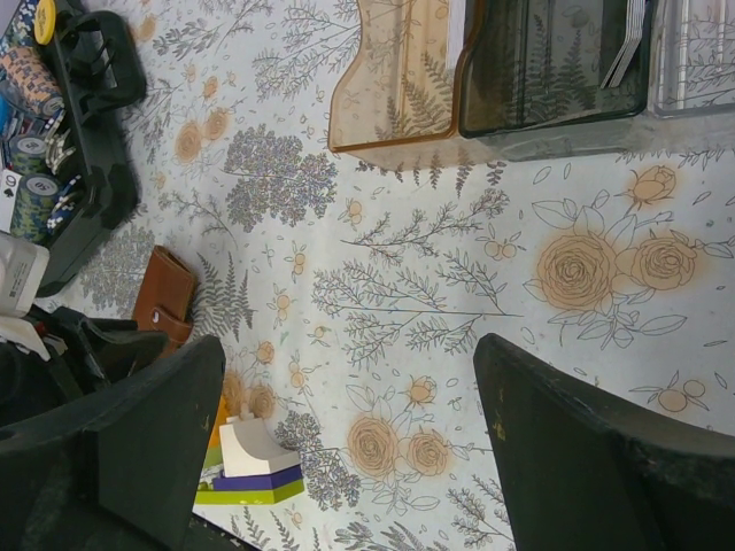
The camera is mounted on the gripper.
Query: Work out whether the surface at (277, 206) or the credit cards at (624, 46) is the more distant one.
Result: the surface at (277, 206)
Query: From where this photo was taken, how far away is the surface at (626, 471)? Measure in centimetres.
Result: about 6.7 centimetres
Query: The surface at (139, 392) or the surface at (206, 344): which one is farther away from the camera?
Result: the surface at (206, 344)
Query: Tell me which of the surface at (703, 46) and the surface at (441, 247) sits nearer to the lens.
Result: the surface at (703, 46)
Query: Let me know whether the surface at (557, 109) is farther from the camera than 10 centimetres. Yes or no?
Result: yes
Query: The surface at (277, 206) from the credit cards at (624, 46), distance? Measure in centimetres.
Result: about 26.0 centimetres
